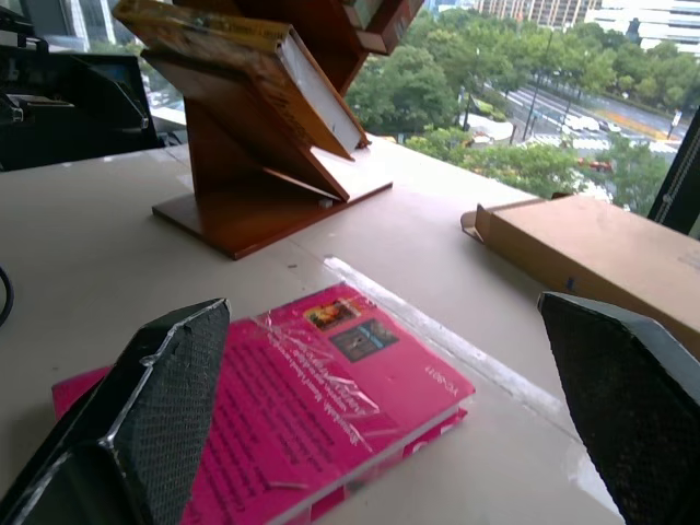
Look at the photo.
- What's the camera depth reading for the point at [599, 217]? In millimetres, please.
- about 446 millimetres
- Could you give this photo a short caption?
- A gripper hovers over a pink book on a table beside a window overlooking trees and a road.
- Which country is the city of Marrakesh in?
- Marrakesh is in Morocco.
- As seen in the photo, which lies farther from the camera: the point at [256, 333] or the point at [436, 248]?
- the point at [436, 248]
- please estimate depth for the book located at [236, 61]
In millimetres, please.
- about 328 millimetres
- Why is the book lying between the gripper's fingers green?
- It's pink, not green.
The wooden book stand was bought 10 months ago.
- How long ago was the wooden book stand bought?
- The wooden book stand was bought 10 months ago.
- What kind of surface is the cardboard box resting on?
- It's resting on a pale, smooth tabletop by a window.
